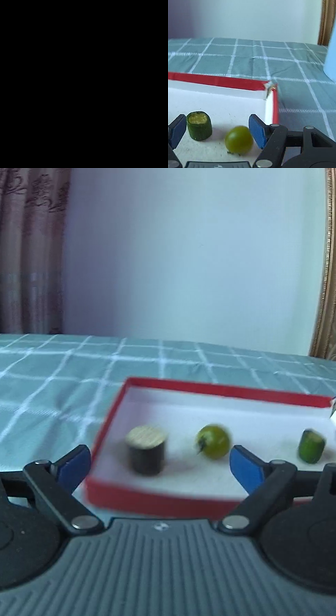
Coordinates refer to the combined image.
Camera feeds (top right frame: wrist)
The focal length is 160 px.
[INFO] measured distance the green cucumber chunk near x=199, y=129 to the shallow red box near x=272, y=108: 107 millimetres
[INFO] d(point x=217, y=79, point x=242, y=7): 860 millimetres
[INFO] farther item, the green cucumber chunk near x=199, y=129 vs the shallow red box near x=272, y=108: The shallow red box
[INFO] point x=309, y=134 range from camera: 85 millimetres
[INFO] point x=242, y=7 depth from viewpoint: 974 millimetres
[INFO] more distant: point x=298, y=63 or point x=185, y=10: Point x=185, y=10
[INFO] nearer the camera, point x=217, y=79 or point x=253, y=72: Point x=217, y=79
